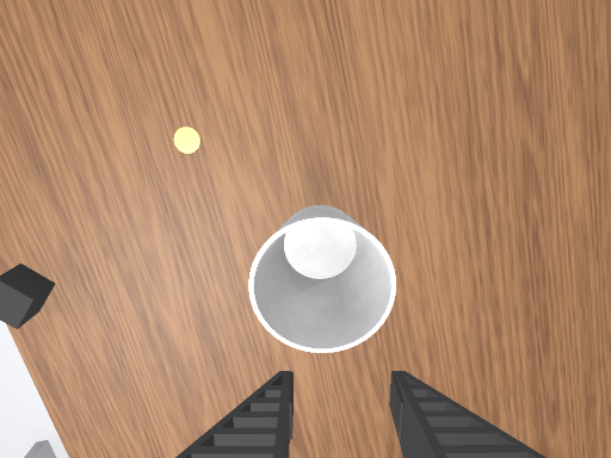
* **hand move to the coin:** Left by 0.097 m, up by 0.068 m, forward by 0.189 m.
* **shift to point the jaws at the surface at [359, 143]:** Right by 0.027 m, up by 0.066 m.
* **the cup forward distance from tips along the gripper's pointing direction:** 0.181 m.
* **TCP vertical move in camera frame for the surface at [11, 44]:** Up.
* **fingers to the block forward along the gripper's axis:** 0.163 m.
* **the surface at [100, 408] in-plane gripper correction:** Left by 0.191 m, down by 0.164 m.
